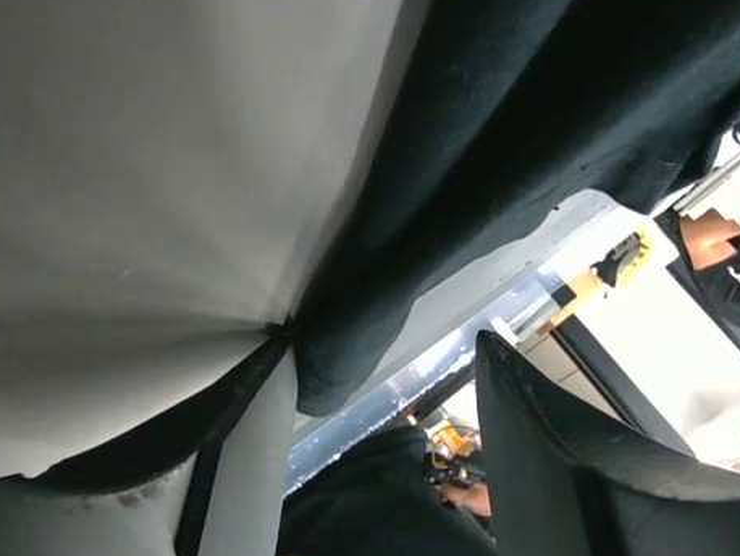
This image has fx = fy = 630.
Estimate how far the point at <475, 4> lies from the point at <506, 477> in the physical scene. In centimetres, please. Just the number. 7.6
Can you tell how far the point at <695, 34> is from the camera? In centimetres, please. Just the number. 8.9
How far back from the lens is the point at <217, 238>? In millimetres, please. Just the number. 86
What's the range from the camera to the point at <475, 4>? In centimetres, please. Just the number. 6.9
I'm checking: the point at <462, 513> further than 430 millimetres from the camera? Yes
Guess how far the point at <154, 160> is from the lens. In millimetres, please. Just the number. 63
